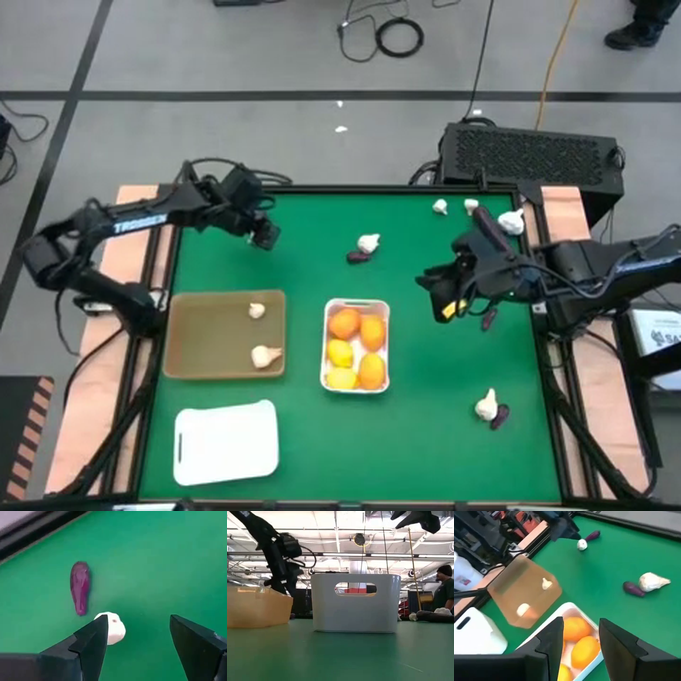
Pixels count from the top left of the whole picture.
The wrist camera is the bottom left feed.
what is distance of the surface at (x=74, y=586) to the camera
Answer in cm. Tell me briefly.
Around 17.0 centimetres.

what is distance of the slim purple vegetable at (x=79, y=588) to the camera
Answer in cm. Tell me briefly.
Around 16.9 centimetres.

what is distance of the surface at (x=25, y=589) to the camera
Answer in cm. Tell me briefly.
Around 18.6 centimetres.

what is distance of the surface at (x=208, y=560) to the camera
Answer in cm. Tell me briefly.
Around 19.1 centimetres.

